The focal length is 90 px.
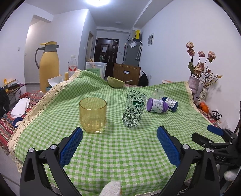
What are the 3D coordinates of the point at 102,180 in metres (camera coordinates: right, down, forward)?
(-0.033, 0.150, 0.126)

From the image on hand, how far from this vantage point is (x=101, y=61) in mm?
4523

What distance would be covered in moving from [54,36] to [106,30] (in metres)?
2.845

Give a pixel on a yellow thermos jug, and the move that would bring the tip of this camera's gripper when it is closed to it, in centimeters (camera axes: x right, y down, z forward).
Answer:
[48, 66], offset (-39.0, -22.6, 24.0)

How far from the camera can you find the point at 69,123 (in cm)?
26.1

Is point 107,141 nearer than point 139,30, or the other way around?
point 107,141

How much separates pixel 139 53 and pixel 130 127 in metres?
3.198

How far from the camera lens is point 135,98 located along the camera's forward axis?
10.16 inches

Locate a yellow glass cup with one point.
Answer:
(93,114)

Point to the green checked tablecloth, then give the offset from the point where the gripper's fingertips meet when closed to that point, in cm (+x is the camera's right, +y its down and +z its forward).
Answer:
(120, 150), offset (0.3, 8.9, 7.8)

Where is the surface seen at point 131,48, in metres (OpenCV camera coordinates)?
(0.411, -1.809, 2.809)

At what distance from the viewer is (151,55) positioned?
201.9 centimetres

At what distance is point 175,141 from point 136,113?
0.645 ft

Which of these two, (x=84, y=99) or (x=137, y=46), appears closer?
(x=84, y=99)

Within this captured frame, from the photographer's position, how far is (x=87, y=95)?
0.484m

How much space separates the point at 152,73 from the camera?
1975 mm

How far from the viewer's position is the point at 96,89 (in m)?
0.574

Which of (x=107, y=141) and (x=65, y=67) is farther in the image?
(x=65, y=67)

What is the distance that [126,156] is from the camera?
189mm

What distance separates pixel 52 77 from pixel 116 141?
0.440 m
